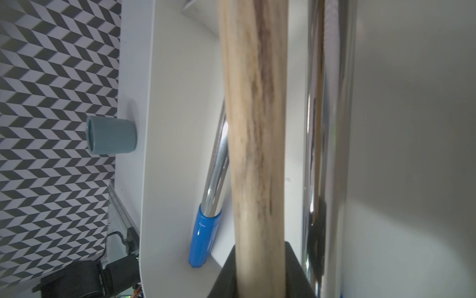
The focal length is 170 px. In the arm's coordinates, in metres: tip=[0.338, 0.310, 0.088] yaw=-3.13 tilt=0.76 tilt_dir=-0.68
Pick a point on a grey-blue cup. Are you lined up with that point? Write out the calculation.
Grey-blue cup: at (110, 135)
Spot straight below the gripper: (293, 211)
Gap right in the picture ≈ -0.368 m
Gap up in the picture ≈ 0.080 m
Picture right, in the arm's axes = (cos(yaw), sin(yaw)) = (cos(-3.13), sin(-3.13)) = (-1.000, -0.012)
Picture up, in the arm's axes = (-sin(yaw), cos(yaw)) = (0.012, -1.000)
Move = gap right × picture right + gap up × picture up = -0.368 × (-1.000, -0.012) + 0.080 × (0.012, -1.000) = (0.369, -0.076) m
New position = tip + move = (0.338, 0.310) + (0.369, -0.076) = (0.707, 0.234) m
Distance to move = √(0.369² + (-0.076)²) = 0.377 m
Lined up (within 0.02 m)? 0.377 ≥ 0.02, so no
